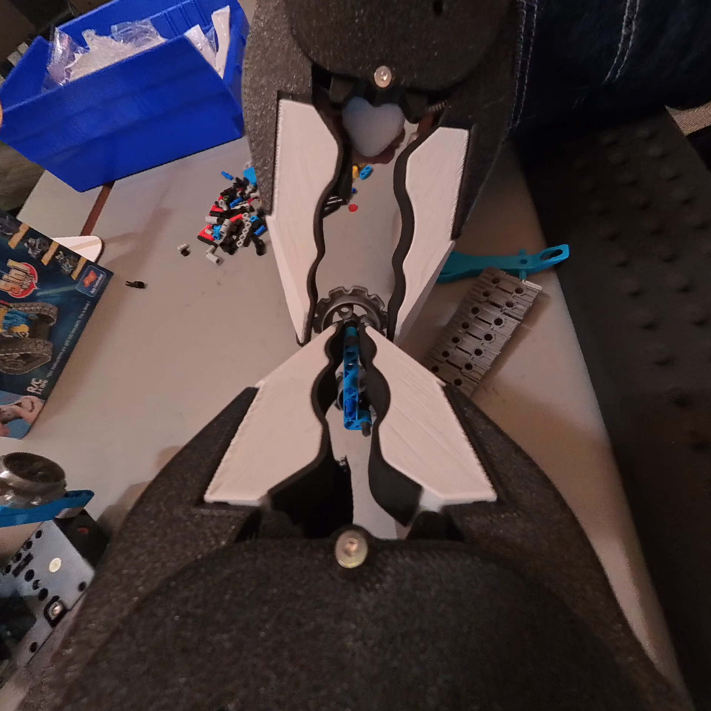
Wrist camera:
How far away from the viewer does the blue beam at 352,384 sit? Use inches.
Roughly 5.7 inches from the viewpoint.
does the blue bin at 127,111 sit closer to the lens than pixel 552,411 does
Nope
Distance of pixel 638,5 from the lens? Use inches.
The camera is 6.6 inches from pixel 638,5.
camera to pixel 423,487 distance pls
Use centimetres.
About 6.6 centimetres from the camera.
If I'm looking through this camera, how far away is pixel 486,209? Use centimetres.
Around 24.9 centimetres.
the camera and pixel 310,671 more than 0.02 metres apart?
Yep
